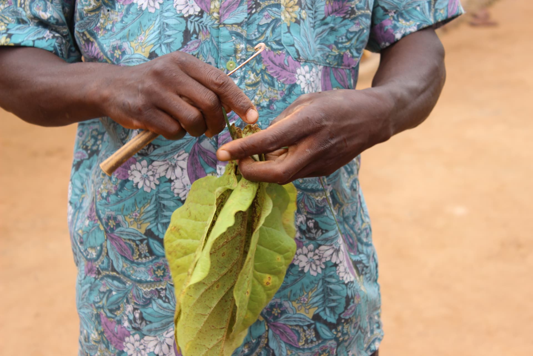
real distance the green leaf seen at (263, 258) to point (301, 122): 6.4 inches
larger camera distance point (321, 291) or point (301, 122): point (321, 291)
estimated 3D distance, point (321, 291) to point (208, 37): 14.6 inches
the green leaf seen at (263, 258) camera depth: 36.3 inches
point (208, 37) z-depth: 39.7 inches
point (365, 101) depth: 38.5 inches
